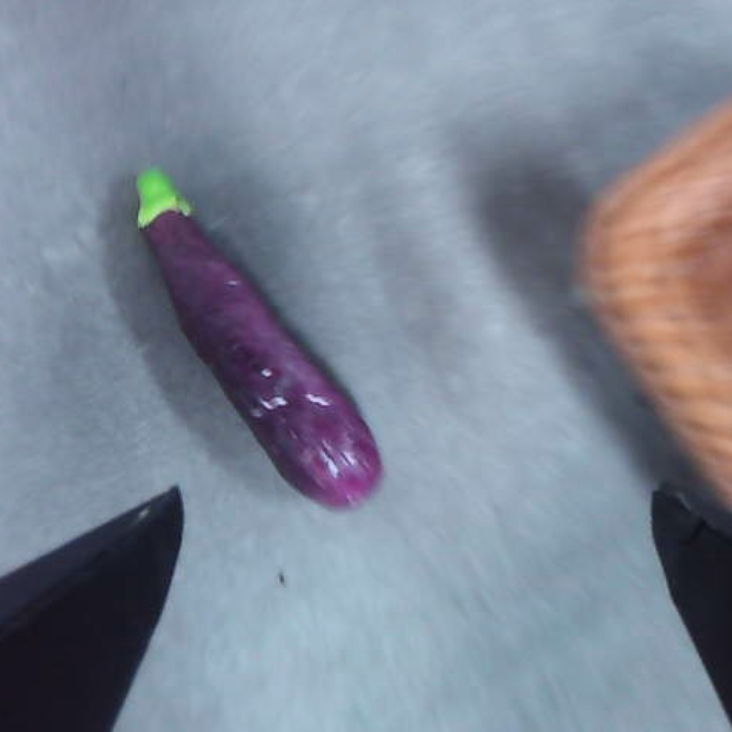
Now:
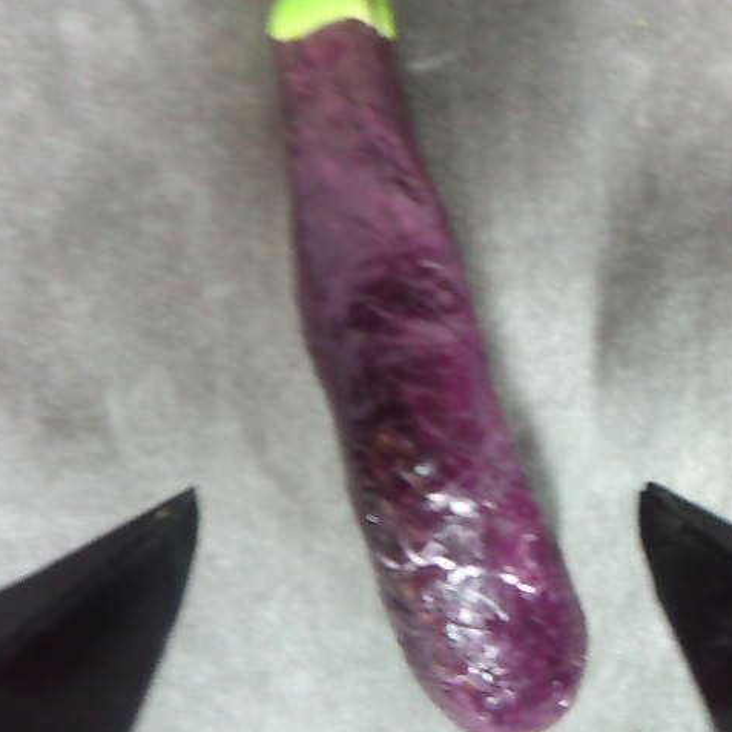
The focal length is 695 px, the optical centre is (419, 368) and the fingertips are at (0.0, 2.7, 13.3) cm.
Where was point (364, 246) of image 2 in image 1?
[201, 284]
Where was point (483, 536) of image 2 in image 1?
[295, 383]
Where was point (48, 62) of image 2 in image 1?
[41, 272]
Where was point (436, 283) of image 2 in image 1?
[236, 289]
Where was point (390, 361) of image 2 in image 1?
[225, 323]
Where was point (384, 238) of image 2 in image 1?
[208, 279]
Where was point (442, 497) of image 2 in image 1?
[268, 370]
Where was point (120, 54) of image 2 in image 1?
[73, 259]
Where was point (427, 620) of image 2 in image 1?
[285, 435]
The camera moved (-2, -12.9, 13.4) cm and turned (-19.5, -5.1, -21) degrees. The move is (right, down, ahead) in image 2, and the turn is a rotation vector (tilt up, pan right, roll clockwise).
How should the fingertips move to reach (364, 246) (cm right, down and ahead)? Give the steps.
In image 1: (201, 284)
Lens distortion: small
Corrected for the turn = (201, 284) rotated by (19.5, 5.1, 21) degrees = (338, -39)
Shift in y = -39 − 246 = -285 px
Pixels from centre = -39 − 368 = -407 px
Depth = (focal length × move down − pixels from centre × move ahead) / shift = (695 × (-12.9) − (-407) × 13.4) / (-285) = (-8965.5 − (-5453.8)) / (-285) = -3511.7 / (-285) = 12.3 cm
Right of the camera = (x − centre x) × depth / focal length = (364 − 419) × 12.3 / 695 = -1.0 cm
Down from the camera = (y − centre y) × depth / focal length = (246 − 368) × 12.3 / 695 = -2.2 cm
From the fingertips = (right, down, depth) − fingertips = (-1.0, -2.2, 12.3) − (0.0, 2.7, 13.3) = (-1.0, -4.9, -1.0) cm
Between the fingers? no
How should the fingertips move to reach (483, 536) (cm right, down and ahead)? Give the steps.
In image 1: (295, 383)
Lens distortion: small
Corrected for the turn = (295, 383) rotated by (19.5, 5.1, 21) degrees = (399, 108)
Shift in y = 108 − 536 = -428 px
Pixels from centre = 108 − 368 = -260 px
Depth = (focal length × move down − pixels from centre × move ahead) / shift = (695 × (-12.9) − (-260) × 13.4) / (-428) = (-8965.5 − (-3484)) / (-428) = -5481.5 / (-428) = 12.8 cm
Right of the camera = (x − centre x) × depth / focal length = (483 − 419) × 12.8 / 695 = 1.2 cm
Down from the camera = (y − centre y) × depth / focal length = (536 − 368) × 12.8 / 695 = 3.1 cm
From the fingertips = (right, down, depth) − fingertips = (1.2, 3.1, 12.8) − (0.0, 2.7, 13.3) = (1.2, 0.4, -0.5) cm
Between the fingers? yes
